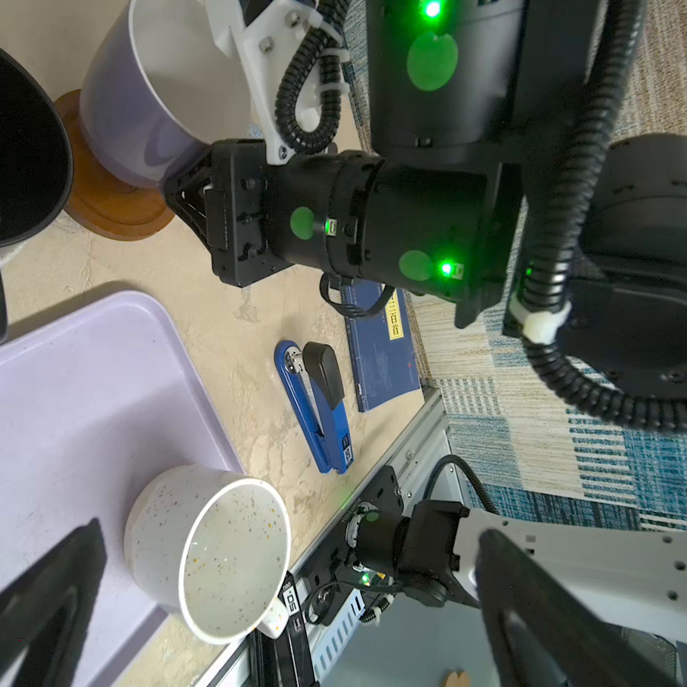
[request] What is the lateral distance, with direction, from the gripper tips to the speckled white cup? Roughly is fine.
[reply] Approximately 7 cm to the left.
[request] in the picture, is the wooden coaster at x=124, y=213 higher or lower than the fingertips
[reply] In the picture, the wooden coaster at x=124, y=213 appears higher than the fingertips.
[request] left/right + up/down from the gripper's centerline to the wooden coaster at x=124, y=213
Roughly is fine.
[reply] Shift it 13 cm to the left and 3 cm up.
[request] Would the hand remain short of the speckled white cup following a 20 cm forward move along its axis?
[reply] No.
